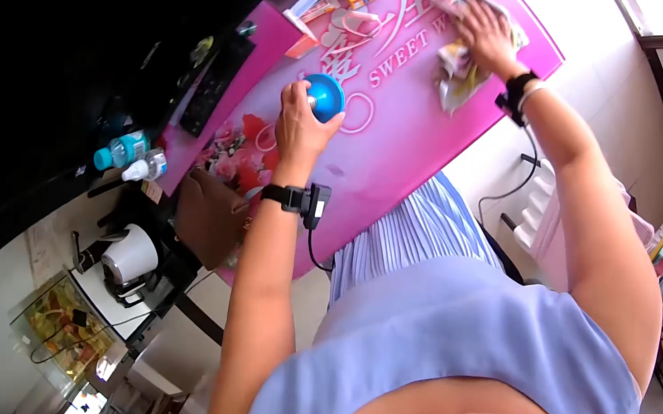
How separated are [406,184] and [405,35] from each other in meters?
0.285

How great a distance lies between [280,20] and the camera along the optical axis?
0.276 m

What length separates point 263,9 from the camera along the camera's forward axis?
27.0 cm

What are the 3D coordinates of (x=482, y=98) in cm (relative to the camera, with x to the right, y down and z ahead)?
(27.3, -19.7, 42.3)

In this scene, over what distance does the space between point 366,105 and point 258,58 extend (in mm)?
237

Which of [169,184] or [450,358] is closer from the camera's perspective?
[450,358]

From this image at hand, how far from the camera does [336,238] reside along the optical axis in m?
0.583

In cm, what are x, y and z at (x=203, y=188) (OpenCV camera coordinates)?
(-27.8, -3.9, 56.0)

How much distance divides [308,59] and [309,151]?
8.14 inches

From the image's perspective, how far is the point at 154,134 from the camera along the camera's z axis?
0.361m

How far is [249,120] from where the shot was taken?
0.529 metres

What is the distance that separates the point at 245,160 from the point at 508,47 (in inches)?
22.31

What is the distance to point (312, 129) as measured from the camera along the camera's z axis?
39.1cm

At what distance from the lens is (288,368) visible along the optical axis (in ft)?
0.646

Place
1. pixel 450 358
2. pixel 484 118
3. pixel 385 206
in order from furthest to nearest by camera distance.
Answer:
pixel 385 206 → pixel 484 118 → pixel 450 358

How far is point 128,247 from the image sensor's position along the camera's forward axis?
58.6 cm

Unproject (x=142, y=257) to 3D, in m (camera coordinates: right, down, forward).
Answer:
(-0.505, 0.136, 0.608)

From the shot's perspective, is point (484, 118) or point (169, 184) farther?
point (484, 118)

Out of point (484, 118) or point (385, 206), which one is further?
point (385, 206)

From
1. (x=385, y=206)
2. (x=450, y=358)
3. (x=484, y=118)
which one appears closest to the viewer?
(x=450, y=358)

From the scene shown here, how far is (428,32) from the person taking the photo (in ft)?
1.344

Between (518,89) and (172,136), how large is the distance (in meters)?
0.524

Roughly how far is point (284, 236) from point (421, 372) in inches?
10.14
